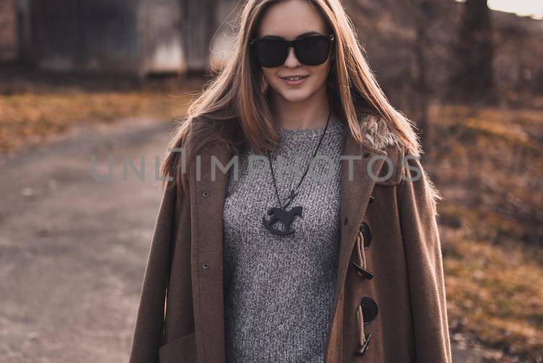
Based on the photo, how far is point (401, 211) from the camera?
2.06 metres

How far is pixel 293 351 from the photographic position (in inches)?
80.2

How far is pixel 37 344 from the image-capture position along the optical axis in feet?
14.8

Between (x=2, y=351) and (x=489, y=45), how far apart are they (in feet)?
51.0

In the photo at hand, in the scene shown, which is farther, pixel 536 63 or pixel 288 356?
pixel 536 63

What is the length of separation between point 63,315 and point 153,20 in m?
15.6

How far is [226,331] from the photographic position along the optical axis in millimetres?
2134

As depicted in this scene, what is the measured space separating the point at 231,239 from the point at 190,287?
0.66 feet

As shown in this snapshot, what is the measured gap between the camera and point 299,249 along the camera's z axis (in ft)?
6.76

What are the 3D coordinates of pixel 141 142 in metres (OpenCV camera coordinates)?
(-2.20, -0.66, 11.50)

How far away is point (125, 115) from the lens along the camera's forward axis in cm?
1421

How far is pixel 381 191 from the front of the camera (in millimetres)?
2052

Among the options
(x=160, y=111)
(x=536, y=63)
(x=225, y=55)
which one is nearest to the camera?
(x=225, y=55)

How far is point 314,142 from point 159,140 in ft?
32.2

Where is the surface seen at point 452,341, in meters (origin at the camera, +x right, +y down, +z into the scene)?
(1.30, 1.14, 5.01)

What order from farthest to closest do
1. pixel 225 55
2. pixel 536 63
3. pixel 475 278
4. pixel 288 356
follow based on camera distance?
pixel 536 63
pixel 475 278
pixel 225 55
pixel 288 356

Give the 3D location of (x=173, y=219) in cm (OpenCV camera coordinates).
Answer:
(-32, 12, 223)

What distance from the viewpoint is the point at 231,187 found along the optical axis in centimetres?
215

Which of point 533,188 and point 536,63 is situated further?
point 536,63

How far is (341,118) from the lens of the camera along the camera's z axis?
2268 mm

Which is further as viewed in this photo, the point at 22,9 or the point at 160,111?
the point at 22,9

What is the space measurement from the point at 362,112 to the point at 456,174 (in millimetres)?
8450

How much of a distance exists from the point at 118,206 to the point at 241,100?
19.6 ft
